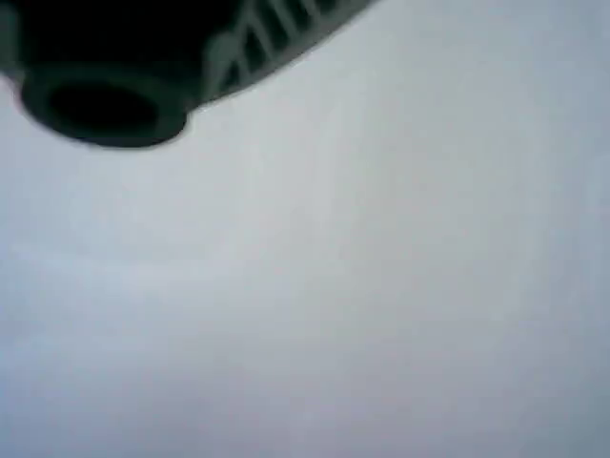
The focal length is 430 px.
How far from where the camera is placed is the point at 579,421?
0.240m

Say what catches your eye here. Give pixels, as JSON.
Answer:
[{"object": "black sleeve", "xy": [103, 107]}]

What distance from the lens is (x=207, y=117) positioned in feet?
0.733

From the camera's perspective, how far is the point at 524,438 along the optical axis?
0.242 metres

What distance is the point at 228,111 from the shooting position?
0.728 feet
